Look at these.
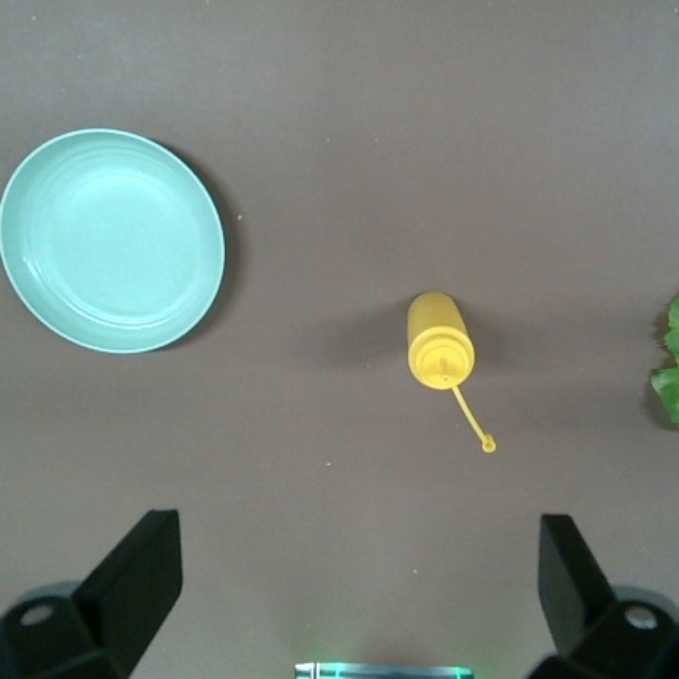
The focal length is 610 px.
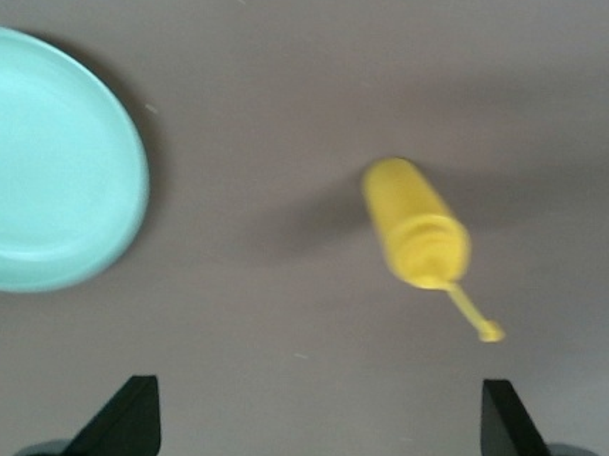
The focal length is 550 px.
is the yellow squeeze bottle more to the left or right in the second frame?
Right.

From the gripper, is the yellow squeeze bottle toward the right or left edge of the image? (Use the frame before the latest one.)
Right.

